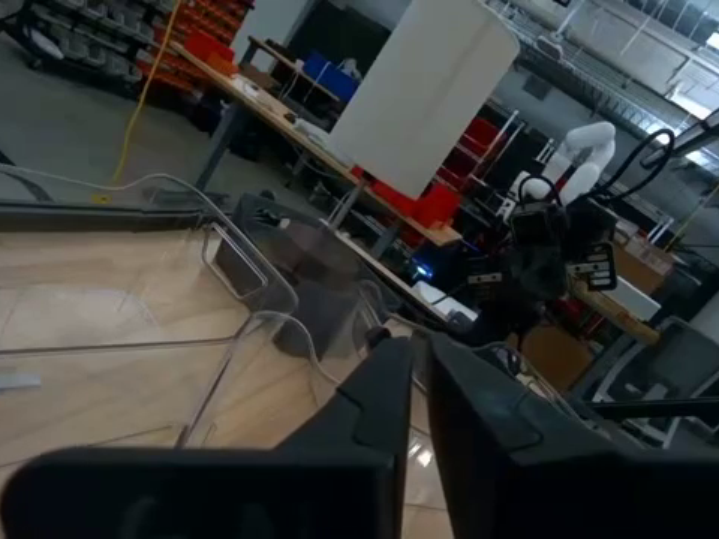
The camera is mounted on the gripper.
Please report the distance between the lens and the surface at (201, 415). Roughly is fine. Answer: 35 centimetres
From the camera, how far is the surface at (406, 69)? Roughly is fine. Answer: 64 centimetres
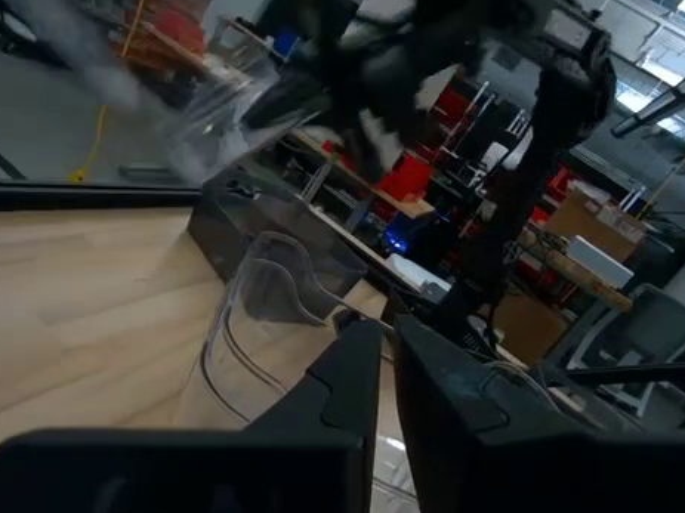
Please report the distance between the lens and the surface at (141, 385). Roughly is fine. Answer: 33 centimetres
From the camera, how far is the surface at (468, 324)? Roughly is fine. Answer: 74 centimetres
